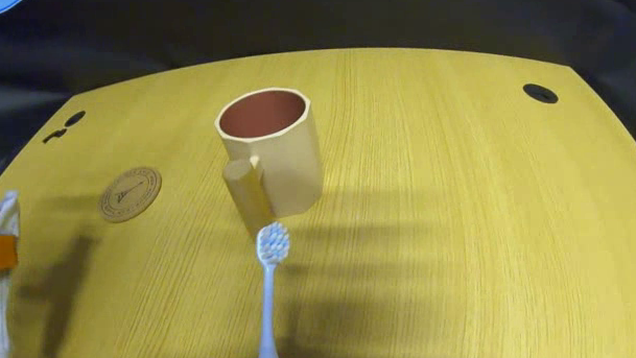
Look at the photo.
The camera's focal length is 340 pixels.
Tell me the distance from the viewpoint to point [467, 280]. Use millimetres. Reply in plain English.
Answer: In camera coordinates, point [467, 280] has a depth of 228 mm.
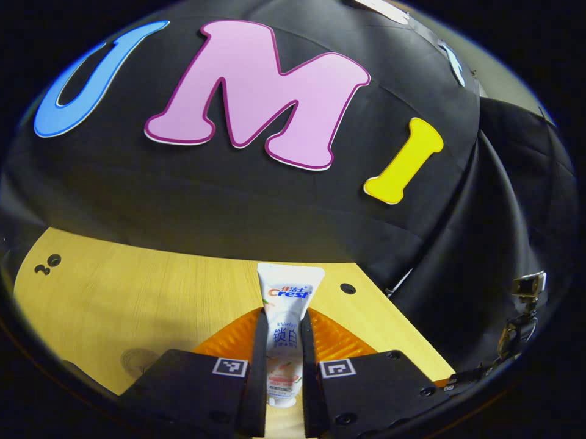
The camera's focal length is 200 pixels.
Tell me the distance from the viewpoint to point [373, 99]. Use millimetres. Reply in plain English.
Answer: In camera coordinates, point [373, 99] has a depth of 331 mm.
